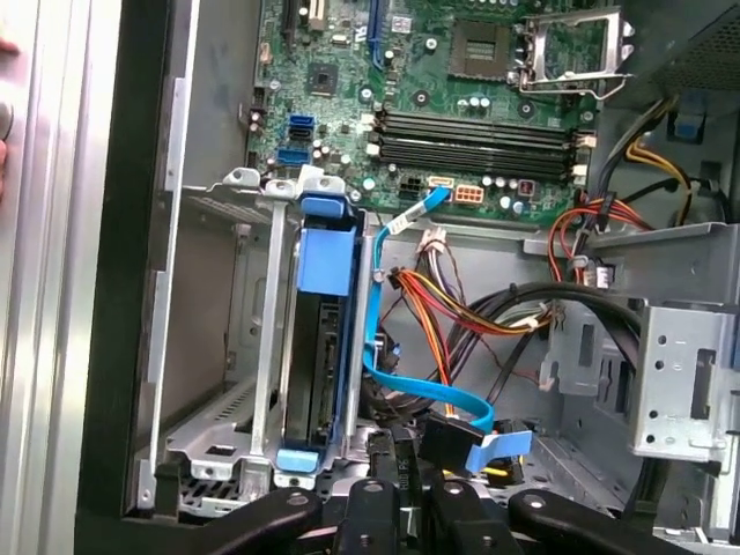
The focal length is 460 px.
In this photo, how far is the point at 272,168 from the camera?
331mm

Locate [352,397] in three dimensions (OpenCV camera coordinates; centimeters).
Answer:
(-0.8, 5.0, 20.2)

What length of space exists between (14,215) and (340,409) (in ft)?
1.07

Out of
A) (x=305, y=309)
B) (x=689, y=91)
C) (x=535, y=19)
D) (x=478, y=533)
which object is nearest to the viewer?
(x=478, y=533)

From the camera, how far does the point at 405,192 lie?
1.084ft

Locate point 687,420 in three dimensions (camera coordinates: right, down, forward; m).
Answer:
(0.129, 0.056, 0.184)

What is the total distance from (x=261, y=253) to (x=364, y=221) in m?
0.17

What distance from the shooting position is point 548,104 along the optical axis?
1.076 feet

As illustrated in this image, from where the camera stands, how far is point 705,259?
0.662 feet

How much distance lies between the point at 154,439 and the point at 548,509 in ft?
0.49

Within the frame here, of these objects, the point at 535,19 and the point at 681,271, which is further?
the point at 535,19

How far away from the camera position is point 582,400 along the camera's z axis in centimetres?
30.8

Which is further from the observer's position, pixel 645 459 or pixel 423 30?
pixel 423 30

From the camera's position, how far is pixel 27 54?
1.158 ft

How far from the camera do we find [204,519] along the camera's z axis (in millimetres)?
182

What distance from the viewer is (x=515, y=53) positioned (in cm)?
32.7

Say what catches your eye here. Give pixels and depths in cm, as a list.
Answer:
- disk (315,353): 19.6 cm

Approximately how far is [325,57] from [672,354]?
0.29 m
